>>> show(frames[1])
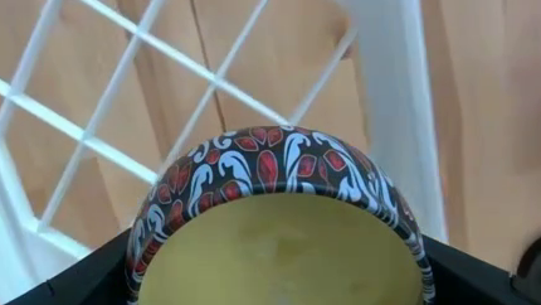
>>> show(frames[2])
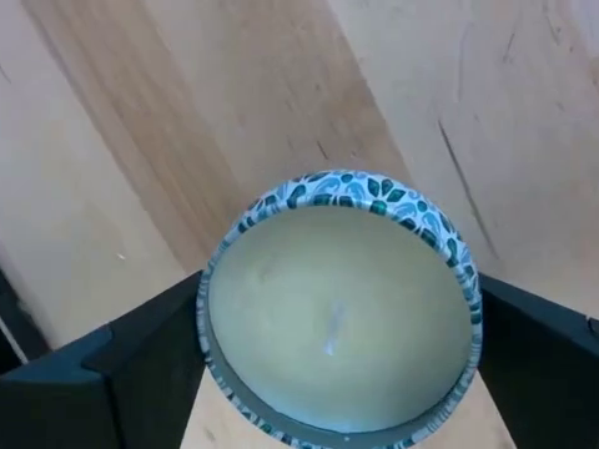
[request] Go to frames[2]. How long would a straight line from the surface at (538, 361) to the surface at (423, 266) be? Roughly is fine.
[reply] Close to 1 in.
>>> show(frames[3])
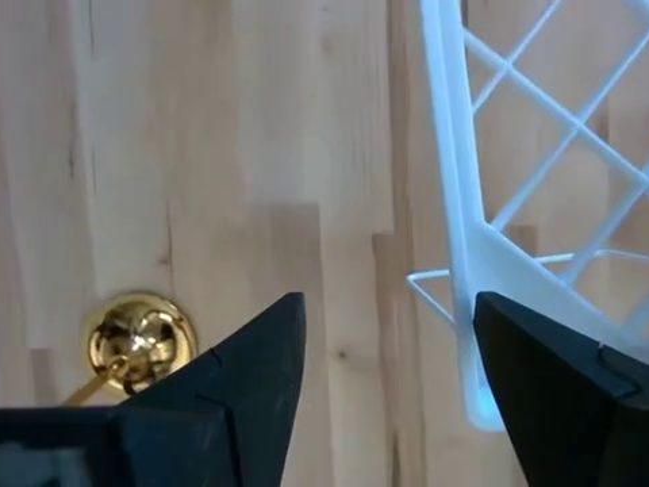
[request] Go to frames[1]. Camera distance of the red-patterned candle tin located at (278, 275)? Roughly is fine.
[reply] The camera is 4 in from the red-patterned candle tin located at (278, 275).
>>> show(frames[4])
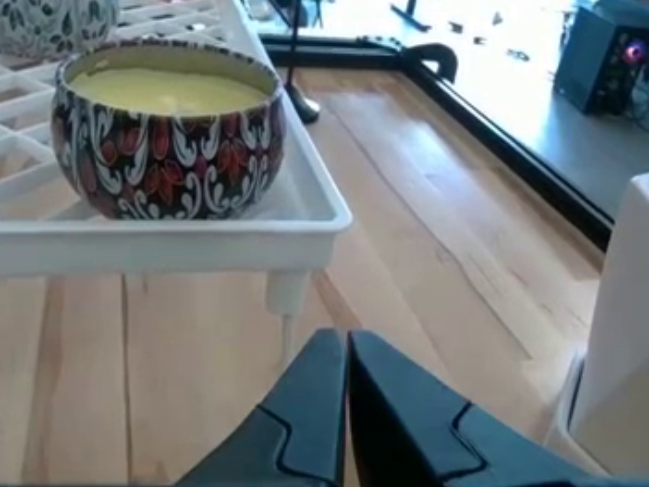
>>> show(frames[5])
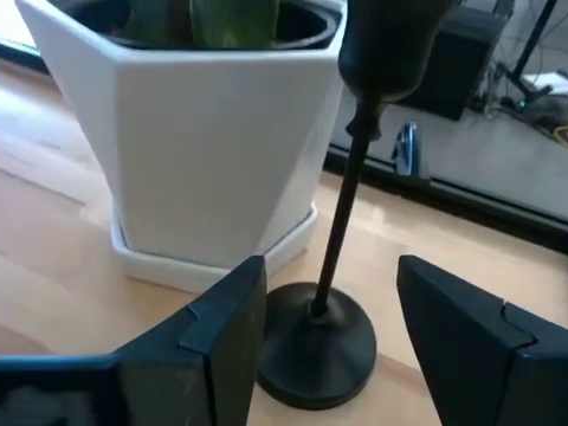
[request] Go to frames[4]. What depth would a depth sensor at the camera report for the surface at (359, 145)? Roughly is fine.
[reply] It's about 23 in away.
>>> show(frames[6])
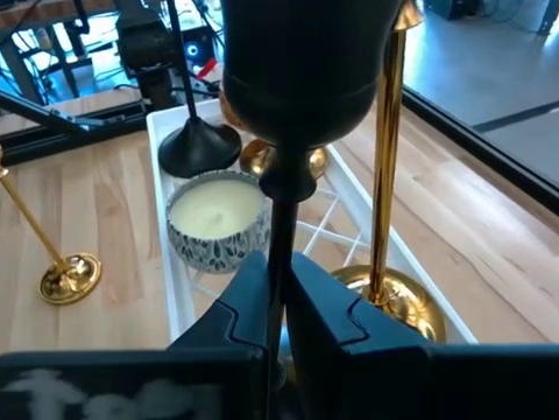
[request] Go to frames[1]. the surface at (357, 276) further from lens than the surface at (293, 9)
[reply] No
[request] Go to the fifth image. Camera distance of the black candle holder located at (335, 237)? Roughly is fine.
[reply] Maybe 6 in.
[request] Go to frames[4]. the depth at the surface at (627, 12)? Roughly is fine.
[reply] Its depth is about 132 in.
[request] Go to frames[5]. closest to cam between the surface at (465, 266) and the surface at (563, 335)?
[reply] the surface at (563, 335)
